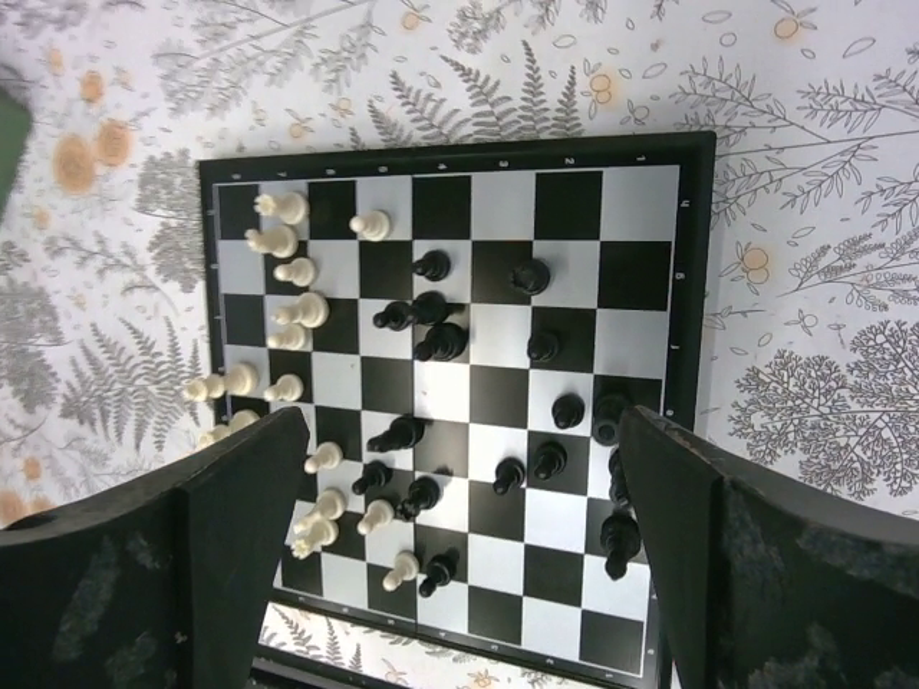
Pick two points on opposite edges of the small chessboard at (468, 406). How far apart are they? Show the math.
Real size ≈ 27.6 cm
Opposite edges: (456, 147), (480, 652)
Size in the image = √((480 − 456)² + (652 − 147)²) = 506 px
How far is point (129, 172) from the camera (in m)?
0.370
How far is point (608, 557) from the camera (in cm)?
25.8
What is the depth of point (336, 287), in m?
0.311
